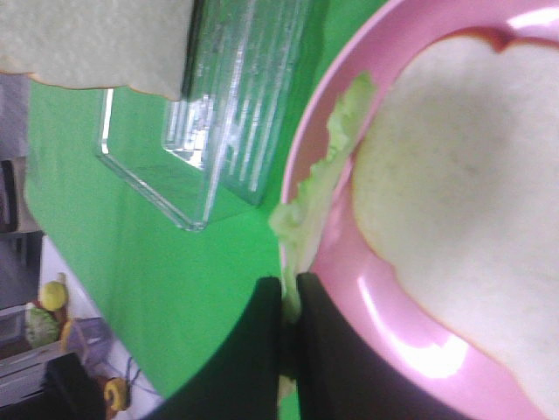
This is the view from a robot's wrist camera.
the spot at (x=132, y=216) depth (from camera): 38.6 cm
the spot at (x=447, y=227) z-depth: 15.4 cm
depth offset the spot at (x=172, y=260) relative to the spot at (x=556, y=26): 20.0 cm
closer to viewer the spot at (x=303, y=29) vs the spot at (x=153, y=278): the spot at (x=303, y=29)
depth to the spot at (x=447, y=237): 15.4 cm
